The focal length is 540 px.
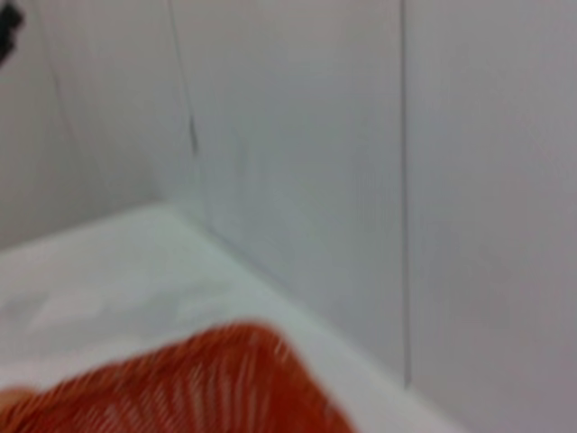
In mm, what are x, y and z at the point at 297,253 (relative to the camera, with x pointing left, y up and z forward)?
(-3, -36, 549)

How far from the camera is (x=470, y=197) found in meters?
0.337

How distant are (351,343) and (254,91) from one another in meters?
0.257

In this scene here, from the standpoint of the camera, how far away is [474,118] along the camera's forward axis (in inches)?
12.53

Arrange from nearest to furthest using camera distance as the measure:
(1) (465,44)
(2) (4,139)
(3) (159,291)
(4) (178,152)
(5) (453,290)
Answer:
(1) (465,44) → (5) (453,290) → (3) (159,291) → (4) (178,152) → (2) (4,139)

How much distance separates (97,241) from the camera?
2.563 ft

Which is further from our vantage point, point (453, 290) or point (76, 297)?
point (76, 297)

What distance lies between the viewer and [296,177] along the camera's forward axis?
1.668ft

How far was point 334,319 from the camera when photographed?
52.5 centimetres

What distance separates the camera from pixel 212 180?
68.7 cm

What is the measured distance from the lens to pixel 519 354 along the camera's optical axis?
0.340 metres

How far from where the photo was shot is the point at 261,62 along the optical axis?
19.75 inches

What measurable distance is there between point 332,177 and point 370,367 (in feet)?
0.562

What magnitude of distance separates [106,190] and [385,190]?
87.5 cm

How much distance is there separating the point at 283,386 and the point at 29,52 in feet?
3.114

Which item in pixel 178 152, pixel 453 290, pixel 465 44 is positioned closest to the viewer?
pixel 465 44

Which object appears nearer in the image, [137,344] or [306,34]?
[306,34]

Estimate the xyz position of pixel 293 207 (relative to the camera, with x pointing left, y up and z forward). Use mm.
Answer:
(1, 10, 531)

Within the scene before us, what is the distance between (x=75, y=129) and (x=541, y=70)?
1091 millimetres

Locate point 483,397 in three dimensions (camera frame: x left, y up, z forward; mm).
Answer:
(-130, -124, 379)

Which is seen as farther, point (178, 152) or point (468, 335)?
point (178, 152)

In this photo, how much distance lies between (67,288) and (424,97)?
50.5 cm

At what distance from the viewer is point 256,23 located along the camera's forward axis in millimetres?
490
